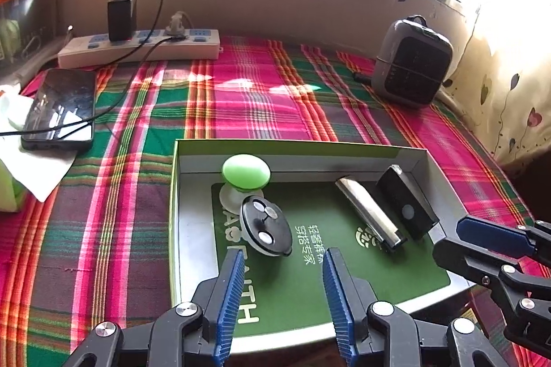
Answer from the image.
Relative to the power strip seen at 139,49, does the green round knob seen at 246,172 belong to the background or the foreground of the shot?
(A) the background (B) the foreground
B
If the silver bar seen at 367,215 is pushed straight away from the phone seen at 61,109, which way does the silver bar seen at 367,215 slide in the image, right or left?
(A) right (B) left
A
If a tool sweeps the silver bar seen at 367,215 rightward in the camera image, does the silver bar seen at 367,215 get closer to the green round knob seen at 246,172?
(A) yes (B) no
B
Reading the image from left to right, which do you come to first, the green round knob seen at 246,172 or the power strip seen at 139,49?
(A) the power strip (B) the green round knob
A
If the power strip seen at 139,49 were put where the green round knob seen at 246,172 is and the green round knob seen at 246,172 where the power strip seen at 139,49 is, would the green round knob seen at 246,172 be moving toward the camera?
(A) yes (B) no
B
